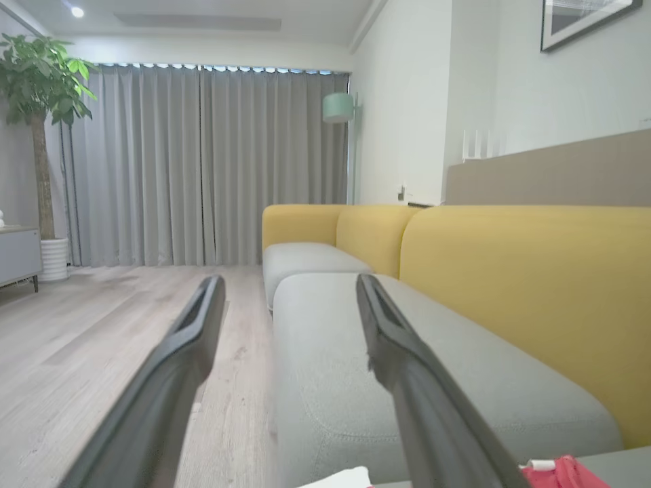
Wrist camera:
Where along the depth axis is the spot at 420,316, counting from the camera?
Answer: Roughly 96.2 cm.
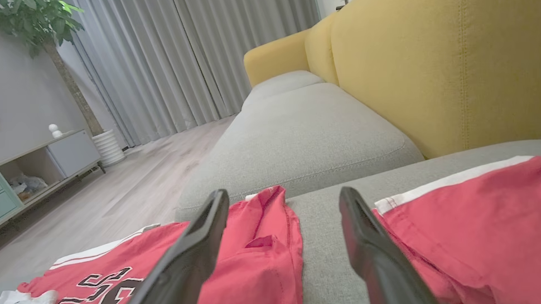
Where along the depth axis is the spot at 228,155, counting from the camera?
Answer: Roughly 74.4 cm.
